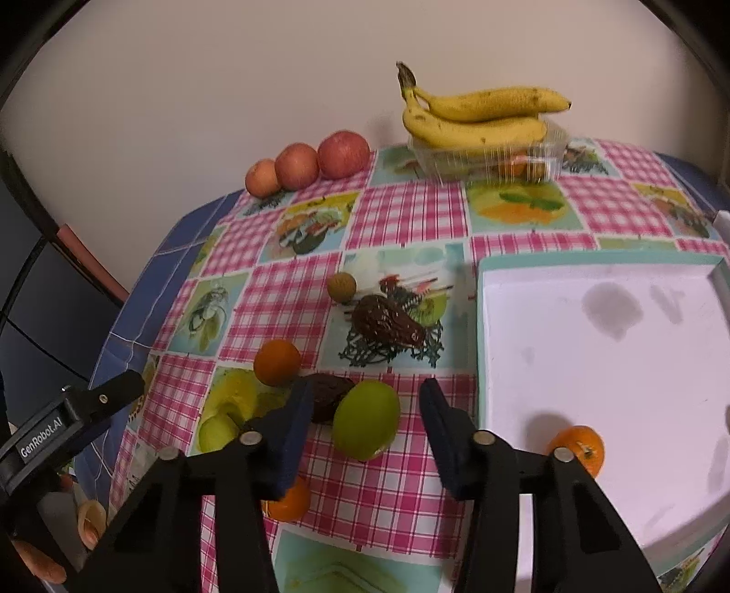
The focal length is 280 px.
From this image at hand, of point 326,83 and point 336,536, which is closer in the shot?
point 336,536

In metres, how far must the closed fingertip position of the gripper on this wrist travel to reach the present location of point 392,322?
0.070

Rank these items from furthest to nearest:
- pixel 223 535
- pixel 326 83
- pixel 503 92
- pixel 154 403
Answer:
pixel 326 83
pixel 154 403
pixel 503 92
pixel 223 535

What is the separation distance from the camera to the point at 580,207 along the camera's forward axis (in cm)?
20.4

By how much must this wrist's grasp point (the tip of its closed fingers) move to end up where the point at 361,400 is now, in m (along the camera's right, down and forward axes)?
(-0.003, 0.013, 0.026)

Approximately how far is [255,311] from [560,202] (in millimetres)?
339

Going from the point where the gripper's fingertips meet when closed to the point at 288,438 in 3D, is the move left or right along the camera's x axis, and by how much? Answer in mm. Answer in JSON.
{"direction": "left", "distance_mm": 24}

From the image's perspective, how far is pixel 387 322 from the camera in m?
0.191

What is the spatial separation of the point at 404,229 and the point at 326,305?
0.105 metres

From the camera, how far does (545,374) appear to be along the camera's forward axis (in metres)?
0.150

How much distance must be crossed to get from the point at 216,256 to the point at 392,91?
14.55 inches

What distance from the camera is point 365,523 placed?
14.0 centimetres

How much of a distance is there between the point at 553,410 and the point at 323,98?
494 millimetres

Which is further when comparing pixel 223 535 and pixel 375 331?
pixel 375 331

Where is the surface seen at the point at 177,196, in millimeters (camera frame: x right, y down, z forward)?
(-486, -304, 565)

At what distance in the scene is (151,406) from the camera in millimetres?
260

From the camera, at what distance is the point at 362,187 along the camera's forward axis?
1.137 ft

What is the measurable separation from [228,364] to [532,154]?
14.95 inches

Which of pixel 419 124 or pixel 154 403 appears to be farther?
pixel 154 403

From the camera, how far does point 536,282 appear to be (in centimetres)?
18.4

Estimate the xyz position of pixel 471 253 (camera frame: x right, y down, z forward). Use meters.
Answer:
(0.092, -0.051, 0.221)

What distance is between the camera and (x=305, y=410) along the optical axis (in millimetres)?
100

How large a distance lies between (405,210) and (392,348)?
15.4 cm

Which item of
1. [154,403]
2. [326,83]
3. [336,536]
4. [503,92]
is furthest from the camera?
[326,83]

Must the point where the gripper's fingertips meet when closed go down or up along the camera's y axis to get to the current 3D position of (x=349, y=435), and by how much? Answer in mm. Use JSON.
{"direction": "down", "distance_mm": 32}

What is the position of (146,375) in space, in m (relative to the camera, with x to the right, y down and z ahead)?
(-0.302, 0.086, 0.297)

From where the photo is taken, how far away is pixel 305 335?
0.788 ft
